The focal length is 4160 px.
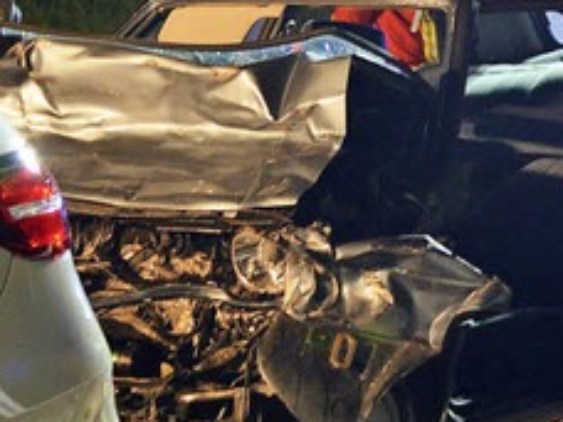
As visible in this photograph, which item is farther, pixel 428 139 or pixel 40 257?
pixel 428 139

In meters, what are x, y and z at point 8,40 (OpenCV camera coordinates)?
(-0.66, -0.41, 10.13)

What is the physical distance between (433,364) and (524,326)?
1.91 feet

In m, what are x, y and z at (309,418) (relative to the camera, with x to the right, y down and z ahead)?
(0.06, 0.46, 9.30)

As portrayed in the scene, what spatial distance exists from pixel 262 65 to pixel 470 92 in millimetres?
1237

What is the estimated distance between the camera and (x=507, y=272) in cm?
1021

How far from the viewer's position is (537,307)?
10.2m

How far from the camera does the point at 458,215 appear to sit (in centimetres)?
1006

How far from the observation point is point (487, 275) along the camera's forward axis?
9.76 metres

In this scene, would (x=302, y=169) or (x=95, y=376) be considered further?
(x=302, y=169)

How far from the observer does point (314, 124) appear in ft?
31.1

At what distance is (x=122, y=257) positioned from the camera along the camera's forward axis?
954cm

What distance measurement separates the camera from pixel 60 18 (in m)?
26.0

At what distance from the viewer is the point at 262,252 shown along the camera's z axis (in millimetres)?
9386

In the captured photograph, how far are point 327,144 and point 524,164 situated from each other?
117cm

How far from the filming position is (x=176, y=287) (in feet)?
30.9

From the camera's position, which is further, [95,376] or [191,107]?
[191,107]

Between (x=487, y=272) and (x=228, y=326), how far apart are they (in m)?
0.94

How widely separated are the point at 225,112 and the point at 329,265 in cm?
48

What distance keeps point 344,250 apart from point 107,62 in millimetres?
834

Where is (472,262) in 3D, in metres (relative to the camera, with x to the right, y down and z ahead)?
(0.46, 0.13, 10.05)
